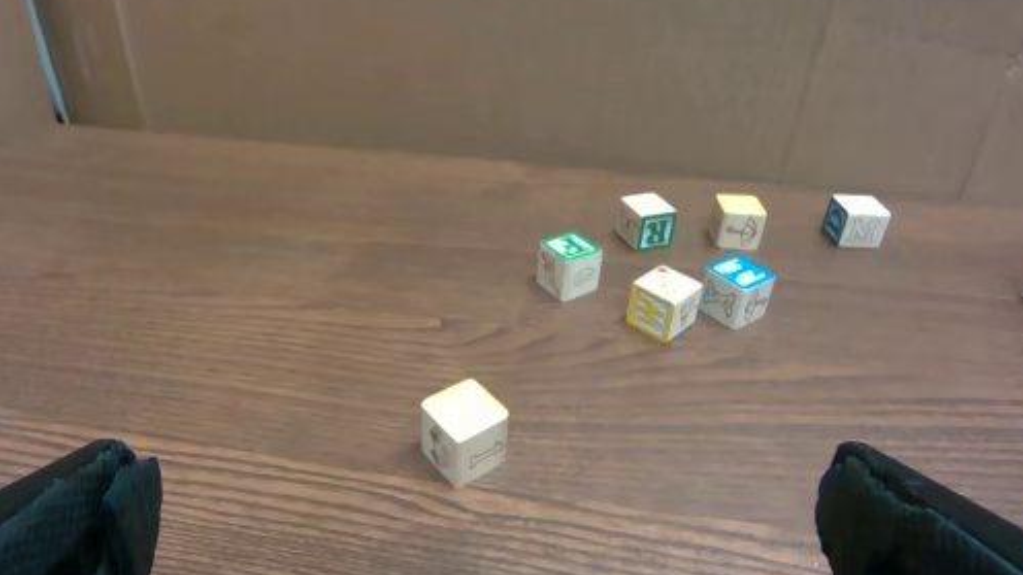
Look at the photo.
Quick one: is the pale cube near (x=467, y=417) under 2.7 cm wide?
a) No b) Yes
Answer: a) No
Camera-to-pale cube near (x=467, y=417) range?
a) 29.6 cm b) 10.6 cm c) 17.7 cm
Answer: a) 29.6 cm
